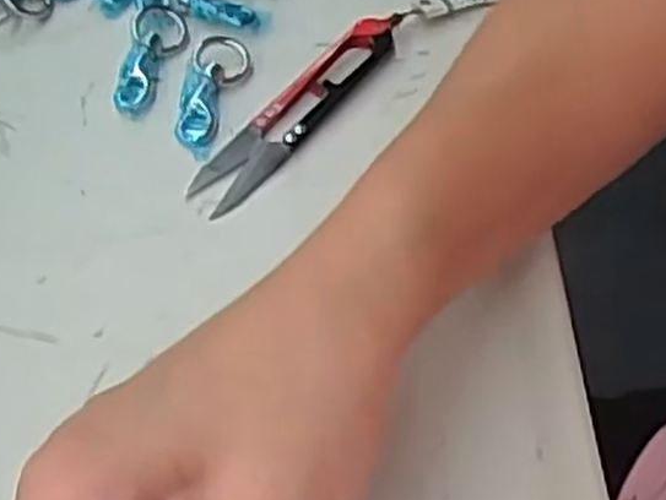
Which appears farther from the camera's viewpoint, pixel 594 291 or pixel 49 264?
pixel 594 291

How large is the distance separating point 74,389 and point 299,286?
4.15 inches

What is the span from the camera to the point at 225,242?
33.0cm

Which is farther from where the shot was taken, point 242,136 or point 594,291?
point 594,291

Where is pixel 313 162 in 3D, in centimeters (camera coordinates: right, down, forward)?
(-0.7, -3.2, 34.5)

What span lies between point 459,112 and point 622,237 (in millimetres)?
199

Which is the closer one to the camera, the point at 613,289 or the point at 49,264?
the point at 49,264

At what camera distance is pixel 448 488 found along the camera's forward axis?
0.275 meters

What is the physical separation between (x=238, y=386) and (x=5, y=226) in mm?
165

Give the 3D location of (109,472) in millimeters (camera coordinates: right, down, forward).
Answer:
(-48, 48, 205)

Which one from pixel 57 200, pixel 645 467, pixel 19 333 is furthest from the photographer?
pixel 645 467

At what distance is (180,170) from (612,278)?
21.9 centimetres

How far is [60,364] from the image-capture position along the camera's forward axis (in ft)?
1.002

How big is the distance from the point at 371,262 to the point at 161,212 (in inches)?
5.16

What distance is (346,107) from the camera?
358 millimetres

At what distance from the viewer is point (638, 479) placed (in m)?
0.432

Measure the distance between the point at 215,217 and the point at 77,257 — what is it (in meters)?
0.050

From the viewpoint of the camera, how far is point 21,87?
37.7 centimetres

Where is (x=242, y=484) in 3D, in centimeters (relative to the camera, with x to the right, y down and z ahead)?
(-1.9, 4.9, 20.2)

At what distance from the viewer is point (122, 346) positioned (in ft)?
1.014

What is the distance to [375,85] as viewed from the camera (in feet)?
1.198

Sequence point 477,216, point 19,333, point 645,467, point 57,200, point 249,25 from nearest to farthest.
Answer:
point 477,216
point 19,333
point 57,200
point 249,25
point 645,467

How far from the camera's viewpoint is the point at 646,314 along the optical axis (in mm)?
459
